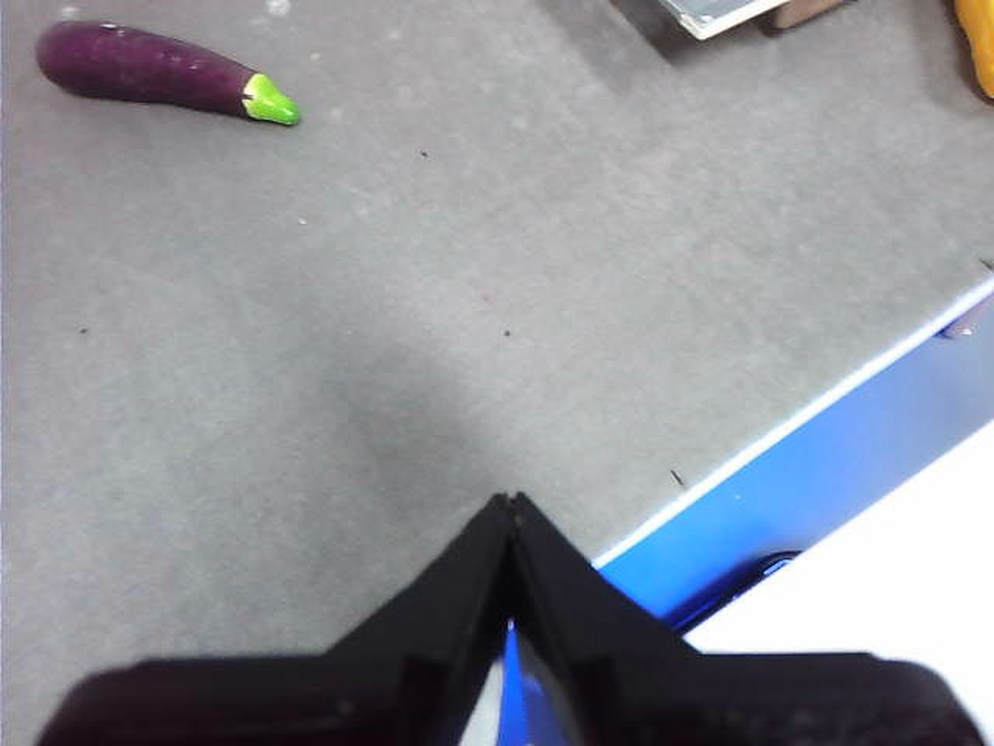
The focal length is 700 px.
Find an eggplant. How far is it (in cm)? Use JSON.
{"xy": [95, 58], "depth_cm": 42.3}
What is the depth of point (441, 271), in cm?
39.3
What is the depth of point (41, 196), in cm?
42.4
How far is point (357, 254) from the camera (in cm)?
39.9
